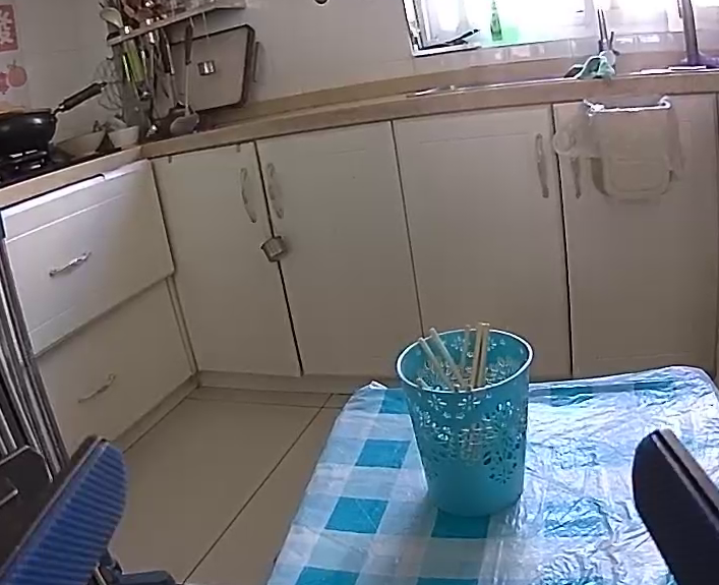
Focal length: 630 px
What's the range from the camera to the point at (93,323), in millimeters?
1479mm.
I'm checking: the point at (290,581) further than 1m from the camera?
No.
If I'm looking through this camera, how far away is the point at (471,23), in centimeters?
180.4cm.
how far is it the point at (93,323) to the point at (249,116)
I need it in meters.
0.887m.
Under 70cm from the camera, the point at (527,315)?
No.
